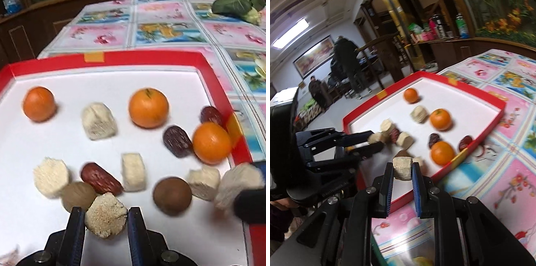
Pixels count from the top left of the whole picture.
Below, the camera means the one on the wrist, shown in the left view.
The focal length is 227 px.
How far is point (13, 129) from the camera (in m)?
0.215
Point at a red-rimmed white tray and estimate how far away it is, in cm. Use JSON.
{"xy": [108, 57], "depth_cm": 25.4}
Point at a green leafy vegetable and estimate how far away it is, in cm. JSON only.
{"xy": [238, 3], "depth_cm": 35.7}
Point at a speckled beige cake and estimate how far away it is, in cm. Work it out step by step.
Location: (105, 217)
Edges: (93, 234), (119, 201)
Apparent size = sqrt((119 - 93)^2 + (234 - 201)^2) = 42 px
Physical size: about 2.4 cm
Depth = focal length * physical size / apparent size = 227 * 2.4 / 42 = 13.0 cm
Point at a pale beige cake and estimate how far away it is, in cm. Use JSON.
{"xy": [236, 185], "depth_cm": 8.8}
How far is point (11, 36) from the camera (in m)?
1.185
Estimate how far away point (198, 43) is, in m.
0.306
